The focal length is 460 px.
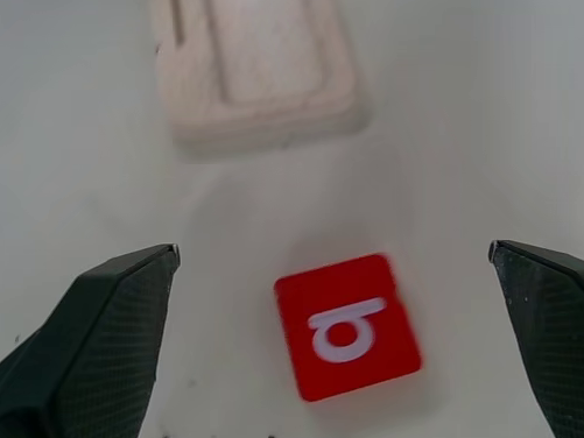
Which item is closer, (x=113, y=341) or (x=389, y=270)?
(x=113, y=341)

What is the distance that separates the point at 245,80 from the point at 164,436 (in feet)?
0.357

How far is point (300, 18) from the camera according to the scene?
16.2cm

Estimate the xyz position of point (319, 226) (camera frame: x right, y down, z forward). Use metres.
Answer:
(0.009, 0.002, 0.139)

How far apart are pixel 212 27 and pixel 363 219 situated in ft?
0.277

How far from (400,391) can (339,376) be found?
1.7 centimetres

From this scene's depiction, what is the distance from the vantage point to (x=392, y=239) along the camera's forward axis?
136mm

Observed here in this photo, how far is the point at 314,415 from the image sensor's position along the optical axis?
4.68 inches

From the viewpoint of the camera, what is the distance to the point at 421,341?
12.2 cm

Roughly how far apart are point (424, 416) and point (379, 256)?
1.70 inches

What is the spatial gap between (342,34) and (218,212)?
0.252 feet

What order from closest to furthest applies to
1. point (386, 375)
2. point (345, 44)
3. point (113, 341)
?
point (113, 341)
point (386, 375)
point (345, 44)

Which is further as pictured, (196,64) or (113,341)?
(196,64)

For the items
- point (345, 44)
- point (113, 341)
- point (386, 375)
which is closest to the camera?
point (113, 341)

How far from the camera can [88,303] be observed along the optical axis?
2.75 inches

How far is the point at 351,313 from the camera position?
0.121 m

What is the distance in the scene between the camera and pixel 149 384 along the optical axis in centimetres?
8.9

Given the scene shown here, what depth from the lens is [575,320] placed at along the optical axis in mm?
70

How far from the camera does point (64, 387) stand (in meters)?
0.059

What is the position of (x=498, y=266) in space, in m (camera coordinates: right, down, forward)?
(0.046, 0.011, 0.101)

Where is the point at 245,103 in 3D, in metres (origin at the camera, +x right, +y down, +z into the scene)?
(-0.015, -0.038, 0.151)

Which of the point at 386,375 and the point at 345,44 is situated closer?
the point at 386,375

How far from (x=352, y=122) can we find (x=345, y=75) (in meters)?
0.018
